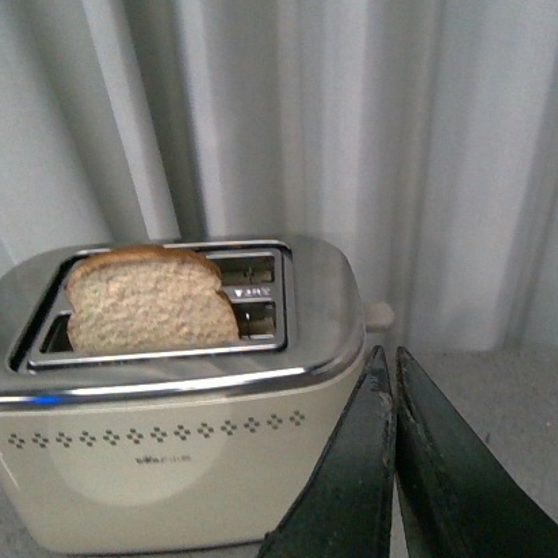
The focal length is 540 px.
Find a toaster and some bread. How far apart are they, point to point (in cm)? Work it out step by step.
Toaster: pixel (178, 448), depth: about 31.6 cm
Bread: pixel (142, 299), depth: about 32.7 cm
Gap in the image plane: about 9.0 cm
Depth gap = 32.7 - 31.6 = 1.1 cm
Total distance = sqrt(gap in the image plane^2 + depth gap^2) = sqrt(9.0^2 + 1.1^2) = 9.1 cm
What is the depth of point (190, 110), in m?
0.449
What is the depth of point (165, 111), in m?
0.472
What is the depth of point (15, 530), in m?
0.406
